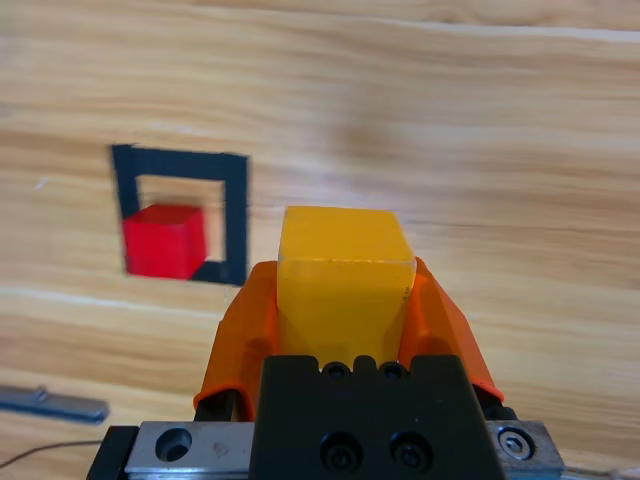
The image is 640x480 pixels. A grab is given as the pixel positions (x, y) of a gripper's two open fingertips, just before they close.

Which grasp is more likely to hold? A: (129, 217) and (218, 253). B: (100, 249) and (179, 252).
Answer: A

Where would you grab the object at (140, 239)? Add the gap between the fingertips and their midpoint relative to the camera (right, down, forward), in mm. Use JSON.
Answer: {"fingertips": [[171, 180], [175, 285]], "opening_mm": 83, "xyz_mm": [-106, -9, 284]}

